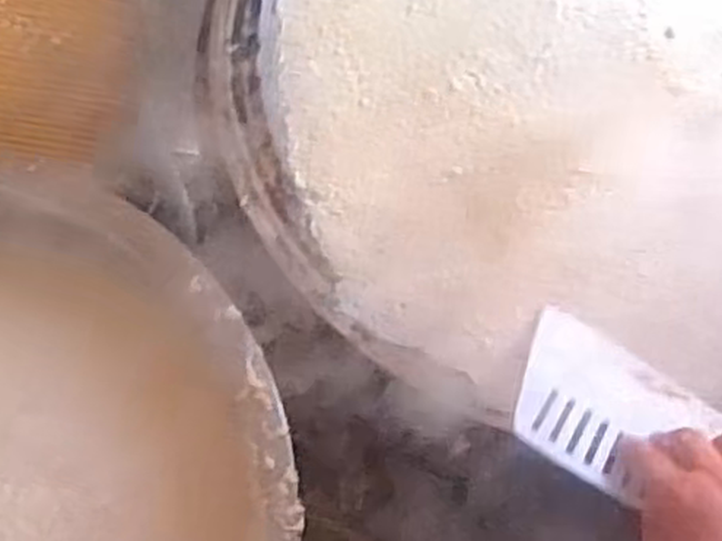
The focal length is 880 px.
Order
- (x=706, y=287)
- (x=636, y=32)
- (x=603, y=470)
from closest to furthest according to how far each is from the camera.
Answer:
1. (x=603, y=470)
2. (x=706, y=287)
3. (x=636, y=32)

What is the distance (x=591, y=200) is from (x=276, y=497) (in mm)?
302

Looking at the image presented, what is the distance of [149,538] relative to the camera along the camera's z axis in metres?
0.651

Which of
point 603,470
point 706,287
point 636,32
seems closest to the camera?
point 603,470

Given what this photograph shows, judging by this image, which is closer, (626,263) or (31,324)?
(626,263)

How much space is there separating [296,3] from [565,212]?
0.874ft

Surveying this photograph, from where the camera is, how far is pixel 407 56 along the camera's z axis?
672 millimetres

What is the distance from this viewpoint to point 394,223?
62.8 centimetres

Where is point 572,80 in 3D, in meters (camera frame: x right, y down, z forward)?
(0.157, -0.139, 0.651)

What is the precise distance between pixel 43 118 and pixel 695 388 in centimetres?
66.5

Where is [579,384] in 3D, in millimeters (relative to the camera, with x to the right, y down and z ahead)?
(140, 73, 558)

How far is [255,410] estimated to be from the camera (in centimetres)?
61.2

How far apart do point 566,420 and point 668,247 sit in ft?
0.524

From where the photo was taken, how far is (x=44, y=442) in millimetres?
684

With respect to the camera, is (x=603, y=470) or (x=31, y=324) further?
(x=31, y=324)

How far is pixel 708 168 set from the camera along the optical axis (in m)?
0.624

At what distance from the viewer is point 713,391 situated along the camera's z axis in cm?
58.4

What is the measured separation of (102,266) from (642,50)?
443 millimetres

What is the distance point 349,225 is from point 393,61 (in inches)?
5.38

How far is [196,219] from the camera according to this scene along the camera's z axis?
948 mm

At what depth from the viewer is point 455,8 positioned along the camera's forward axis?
2.246 ft

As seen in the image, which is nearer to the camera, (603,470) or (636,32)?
(603,470)

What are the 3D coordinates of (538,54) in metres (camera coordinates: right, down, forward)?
(0.134, -0.161, 0.661)
